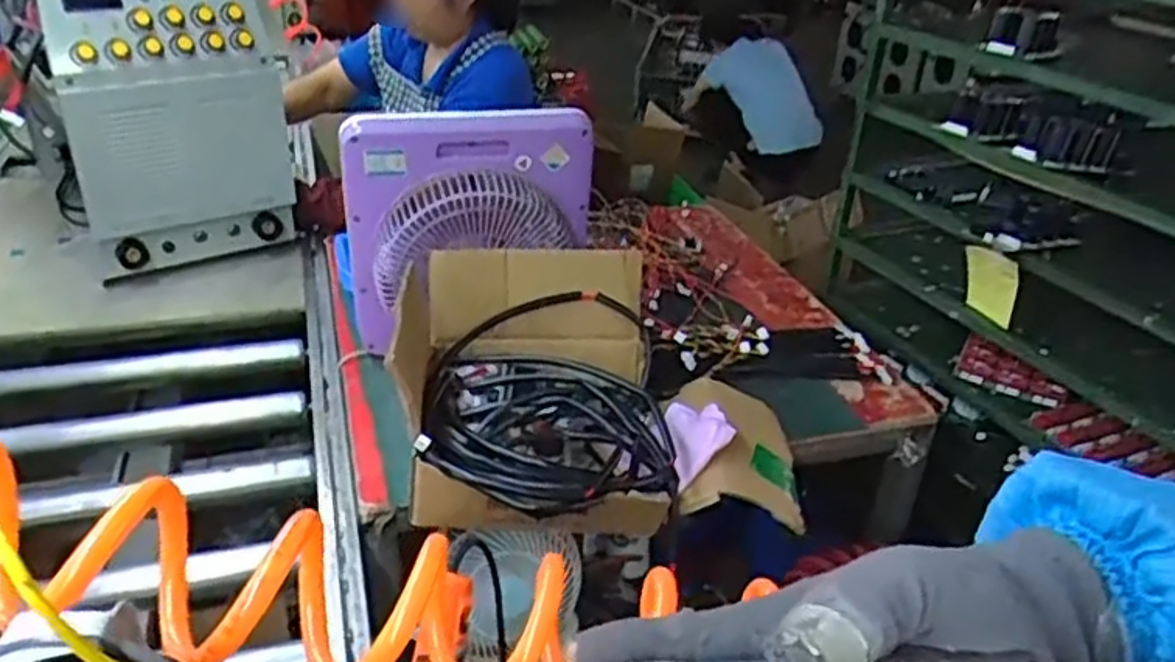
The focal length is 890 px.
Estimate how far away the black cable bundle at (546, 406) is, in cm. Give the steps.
Opposite edges: (415, 443), (674, 444)
Real size ≈ 29.1 cm
Size in the image = sqrt((674 - 415)^2 + (444 - 443)^2) = 259 px
Distance = focal length * real size / size in the image = 890 * 29.1 / 259 = 100.0 cm
